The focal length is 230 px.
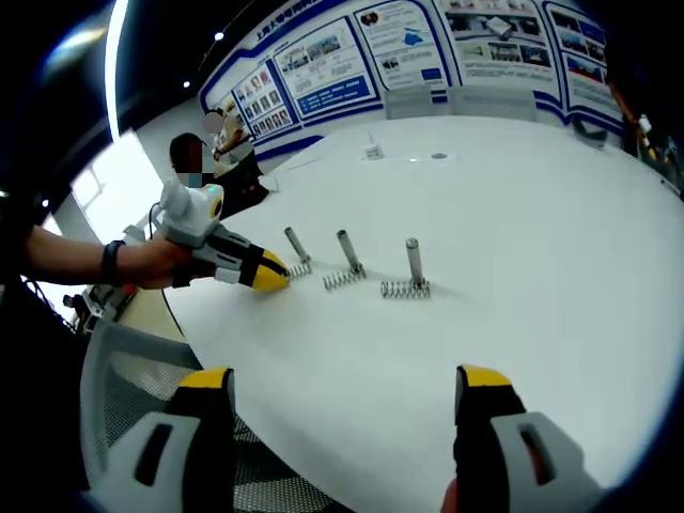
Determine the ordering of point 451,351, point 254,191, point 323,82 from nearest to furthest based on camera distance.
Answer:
point 451,351, point 254,191, point 323,82

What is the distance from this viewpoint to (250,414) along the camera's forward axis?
0.579ft

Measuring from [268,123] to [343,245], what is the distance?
3522mm

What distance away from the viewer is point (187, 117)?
3014mm

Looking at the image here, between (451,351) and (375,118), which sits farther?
(375,118)

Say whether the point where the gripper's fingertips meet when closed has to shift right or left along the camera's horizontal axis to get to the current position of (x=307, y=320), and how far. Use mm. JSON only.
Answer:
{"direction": "left", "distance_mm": 48}

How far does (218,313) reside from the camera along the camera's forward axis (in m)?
0.306

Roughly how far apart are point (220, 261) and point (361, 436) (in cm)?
23.5

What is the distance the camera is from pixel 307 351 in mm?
216

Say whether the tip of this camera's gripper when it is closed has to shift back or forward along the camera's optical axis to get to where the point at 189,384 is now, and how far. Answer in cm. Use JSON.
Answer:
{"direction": "back", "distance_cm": 4.9}

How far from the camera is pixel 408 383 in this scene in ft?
0.533

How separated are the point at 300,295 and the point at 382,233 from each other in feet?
0.461

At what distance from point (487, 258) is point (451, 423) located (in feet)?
0.589

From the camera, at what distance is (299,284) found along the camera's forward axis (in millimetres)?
294

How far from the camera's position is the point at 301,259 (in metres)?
0.319

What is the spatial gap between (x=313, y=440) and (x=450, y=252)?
0.243 metres

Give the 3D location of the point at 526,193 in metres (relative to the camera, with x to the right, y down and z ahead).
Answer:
(0.298, -0.118, 0.270)

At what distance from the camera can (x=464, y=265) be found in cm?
22.6

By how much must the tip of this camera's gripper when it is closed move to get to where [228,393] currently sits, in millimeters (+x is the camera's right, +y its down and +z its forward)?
(-59, -2, -44)

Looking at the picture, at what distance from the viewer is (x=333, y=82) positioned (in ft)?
6.174

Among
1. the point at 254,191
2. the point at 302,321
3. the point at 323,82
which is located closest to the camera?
the point at 302,321

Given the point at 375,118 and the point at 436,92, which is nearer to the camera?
the point at 436,92

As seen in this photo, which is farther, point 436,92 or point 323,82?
point 323,82

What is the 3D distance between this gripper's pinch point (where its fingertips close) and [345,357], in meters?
0.077

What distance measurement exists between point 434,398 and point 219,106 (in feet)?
15.829

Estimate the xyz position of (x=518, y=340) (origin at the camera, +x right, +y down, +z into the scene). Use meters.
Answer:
(0.152, 0.066, 0.146)

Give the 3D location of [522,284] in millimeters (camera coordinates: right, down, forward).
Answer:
(183, 20, 180)
